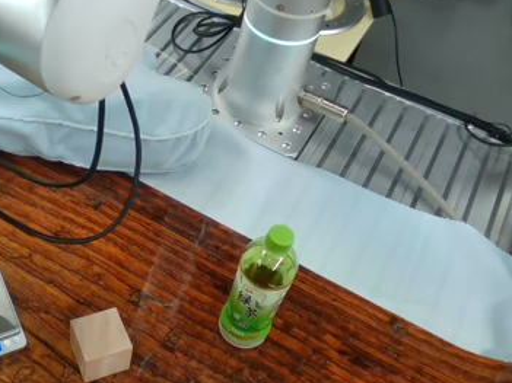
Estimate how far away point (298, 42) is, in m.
1.02
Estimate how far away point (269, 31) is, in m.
1.01
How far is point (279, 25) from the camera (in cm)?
99.4
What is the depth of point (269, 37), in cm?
101.6
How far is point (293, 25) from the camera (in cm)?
99.0
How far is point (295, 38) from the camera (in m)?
1.01
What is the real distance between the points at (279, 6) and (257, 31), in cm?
6.1
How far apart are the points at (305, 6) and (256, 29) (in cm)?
8.9
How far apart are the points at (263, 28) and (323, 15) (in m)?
0.09
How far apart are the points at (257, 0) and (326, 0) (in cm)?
10.1
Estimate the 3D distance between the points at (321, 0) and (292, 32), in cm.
6.2
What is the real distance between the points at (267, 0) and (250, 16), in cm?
5.5
